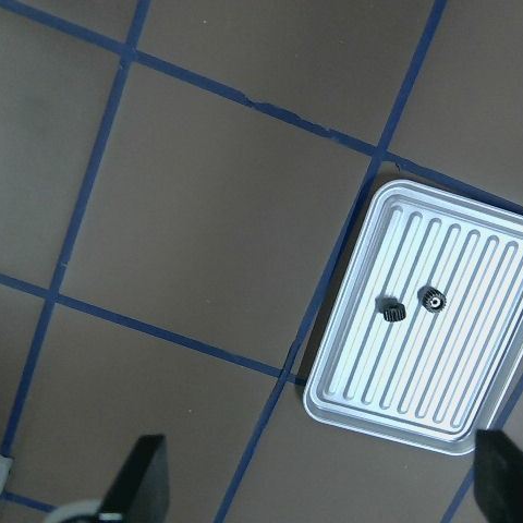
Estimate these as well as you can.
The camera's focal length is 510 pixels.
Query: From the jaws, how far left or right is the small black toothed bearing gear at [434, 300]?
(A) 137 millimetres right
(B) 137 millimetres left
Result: A
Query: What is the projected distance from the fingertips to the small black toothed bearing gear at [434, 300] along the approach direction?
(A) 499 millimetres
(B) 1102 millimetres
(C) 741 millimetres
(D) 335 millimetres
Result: D
